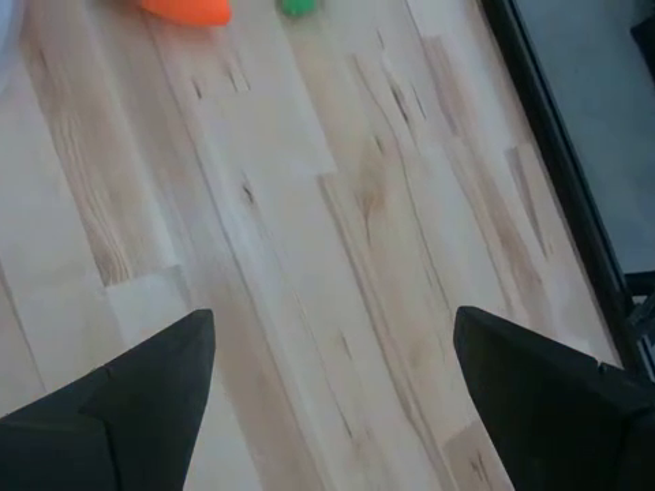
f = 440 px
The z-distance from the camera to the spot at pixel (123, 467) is 6 centimetres.
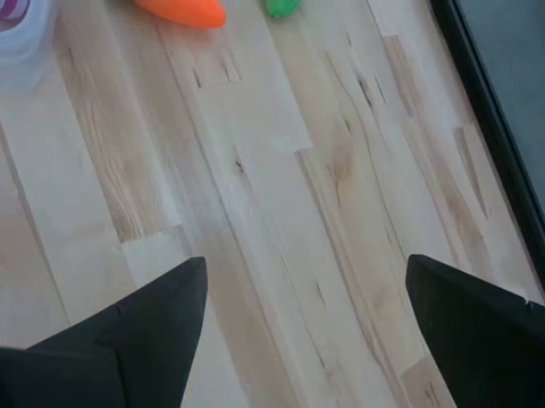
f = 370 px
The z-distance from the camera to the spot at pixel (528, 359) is 6 centimetres.
